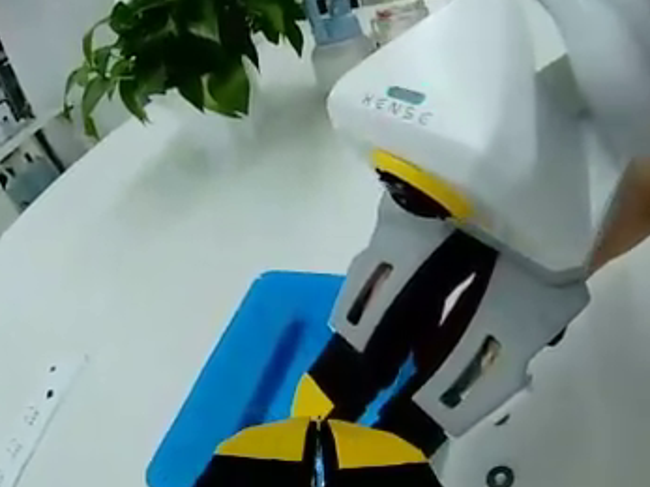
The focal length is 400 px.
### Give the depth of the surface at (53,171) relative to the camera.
2.916 m

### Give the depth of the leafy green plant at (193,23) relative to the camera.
0.398 m

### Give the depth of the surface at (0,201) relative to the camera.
1.873 m

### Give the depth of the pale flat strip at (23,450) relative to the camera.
0.267 m

